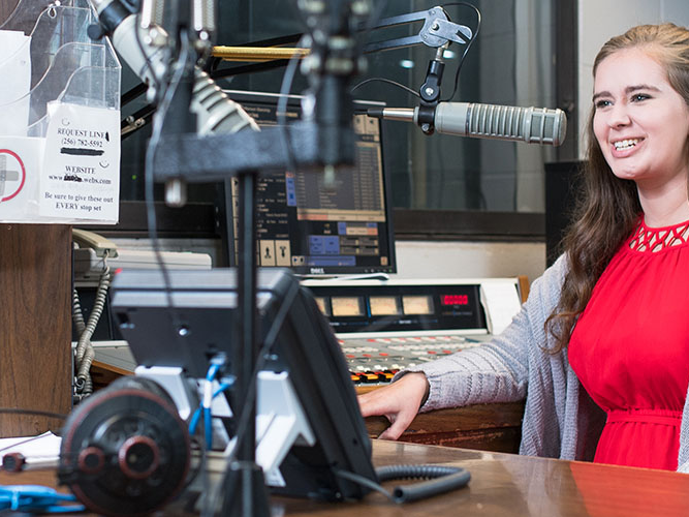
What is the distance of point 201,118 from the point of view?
1.89ft

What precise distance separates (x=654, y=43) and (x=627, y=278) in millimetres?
404

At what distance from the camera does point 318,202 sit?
218cm

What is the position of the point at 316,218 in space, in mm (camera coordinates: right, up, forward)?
(-58, 83, 2170)

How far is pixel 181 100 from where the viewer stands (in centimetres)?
58

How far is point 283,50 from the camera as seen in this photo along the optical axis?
1165 millimetres

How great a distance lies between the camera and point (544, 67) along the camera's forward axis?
2906 mm

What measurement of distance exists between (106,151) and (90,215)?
0.26 ft

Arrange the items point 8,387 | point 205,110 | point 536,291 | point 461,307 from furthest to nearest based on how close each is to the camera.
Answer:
point 461,307, point 536,291, point 8,387, point 205,110

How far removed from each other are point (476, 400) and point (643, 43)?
67cm

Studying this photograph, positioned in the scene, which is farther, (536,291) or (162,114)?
(536,291)

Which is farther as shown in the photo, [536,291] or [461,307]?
[461,307]

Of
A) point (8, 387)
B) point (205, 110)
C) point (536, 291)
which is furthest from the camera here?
point (536, 291)

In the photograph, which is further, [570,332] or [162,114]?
[570,332]

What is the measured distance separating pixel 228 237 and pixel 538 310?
0.60 m

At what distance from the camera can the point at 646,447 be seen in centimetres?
168

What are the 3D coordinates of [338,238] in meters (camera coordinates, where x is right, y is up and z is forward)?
(-0.01, 0.04, 2.20)

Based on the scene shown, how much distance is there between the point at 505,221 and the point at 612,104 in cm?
98

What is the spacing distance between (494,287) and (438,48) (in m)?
1.14

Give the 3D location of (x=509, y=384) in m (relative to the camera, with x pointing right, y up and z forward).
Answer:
(0.29, -0.22, 1.79)

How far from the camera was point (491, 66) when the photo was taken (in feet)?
9.28

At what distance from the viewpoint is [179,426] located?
66 centimetres

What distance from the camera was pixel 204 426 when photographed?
0.72 m
